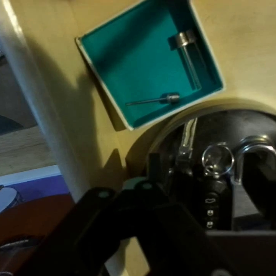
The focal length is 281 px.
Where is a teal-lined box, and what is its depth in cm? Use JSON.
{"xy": [134, 68], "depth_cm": 18.7}
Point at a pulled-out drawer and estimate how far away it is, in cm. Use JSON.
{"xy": [272, 45], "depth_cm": 17.7}
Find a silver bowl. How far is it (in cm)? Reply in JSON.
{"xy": [229, 123], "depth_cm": 19.7}
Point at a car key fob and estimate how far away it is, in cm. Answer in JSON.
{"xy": [211, 203], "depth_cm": 20.3}
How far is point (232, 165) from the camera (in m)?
0.208
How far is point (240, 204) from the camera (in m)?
0.222
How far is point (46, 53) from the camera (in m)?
0.136
